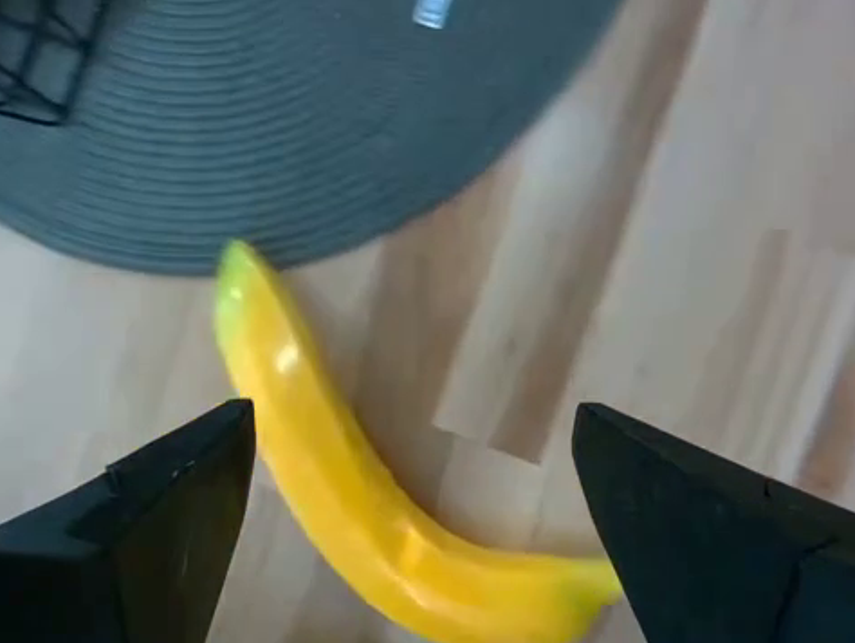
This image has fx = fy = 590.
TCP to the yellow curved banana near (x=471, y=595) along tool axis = 6 centimeters
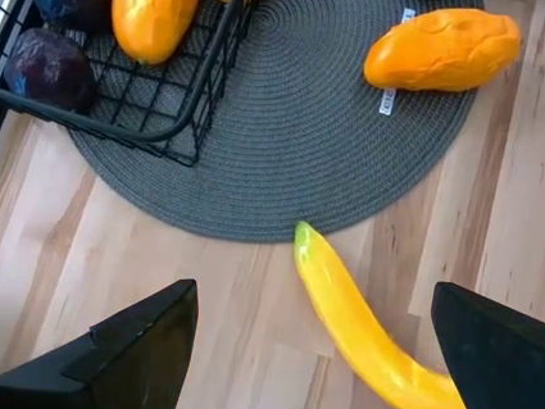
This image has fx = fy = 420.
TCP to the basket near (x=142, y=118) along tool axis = 25 centimeters
